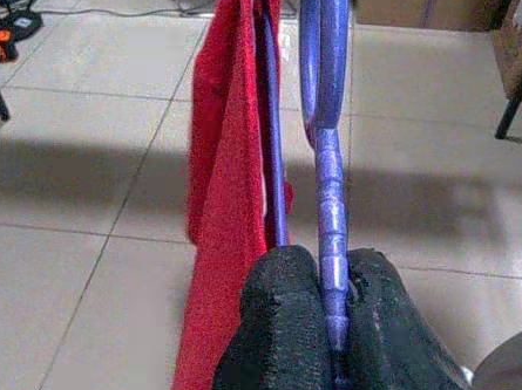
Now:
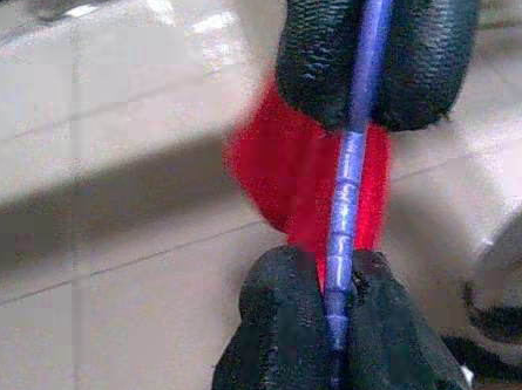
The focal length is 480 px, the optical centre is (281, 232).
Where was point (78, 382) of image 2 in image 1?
[68, 326]
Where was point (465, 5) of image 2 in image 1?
moved
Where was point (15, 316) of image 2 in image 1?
[41, 244]
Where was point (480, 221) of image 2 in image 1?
[500, 342]
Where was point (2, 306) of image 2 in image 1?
[35, 230]
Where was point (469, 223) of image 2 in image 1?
[489, 339]
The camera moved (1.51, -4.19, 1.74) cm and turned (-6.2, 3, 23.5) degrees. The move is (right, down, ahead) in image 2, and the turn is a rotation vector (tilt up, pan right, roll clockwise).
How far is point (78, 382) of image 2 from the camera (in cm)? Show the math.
Same point in image 1: (68, 326)
Lens distortion: small
Corrected for the turn = (68, 326) rotated by (6.2, -3, -23.5) degrees = (89, 357)
Disparity in y = 357 - 382 = -25 px
Pixels from centre = 357 - 232 = 125 px
Depth = (focal length · move down - pixels from centre · move ahead) / disparity = (480 · (-4.19) - 125 · 1.74) / (-25) = (-2011.2 - 217.5) / (-25) = -2228.7 / (-25) = 89.1 cm
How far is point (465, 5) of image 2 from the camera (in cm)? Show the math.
Same point in image 1: it moved, so can't triangulate
Estimated depth ≈ 8.1 cm
